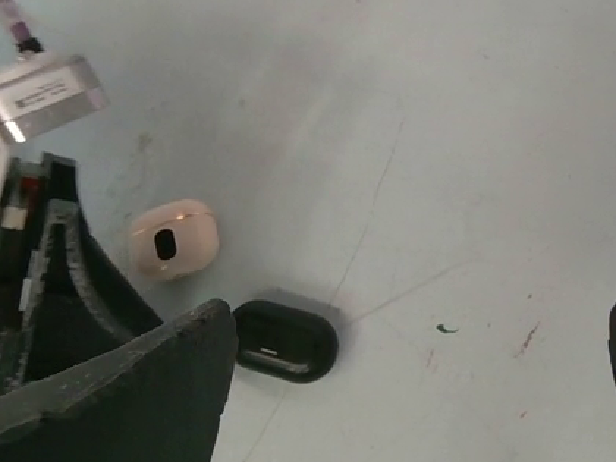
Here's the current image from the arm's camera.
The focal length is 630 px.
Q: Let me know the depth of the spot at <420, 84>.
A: 40.3 cm
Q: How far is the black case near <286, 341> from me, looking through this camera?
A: 35.3 cm
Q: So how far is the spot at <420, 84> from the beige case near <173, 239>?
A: 18.0 cm
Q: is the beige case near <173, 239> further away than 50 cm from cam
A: No
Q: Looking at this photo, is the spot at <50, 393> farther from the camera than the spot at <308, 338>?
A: No
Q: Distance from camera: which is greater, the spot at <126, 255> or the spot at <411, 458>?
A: The spot at <126, 255>
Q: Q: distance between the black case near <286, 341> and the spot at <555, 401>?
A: 14.9 cm
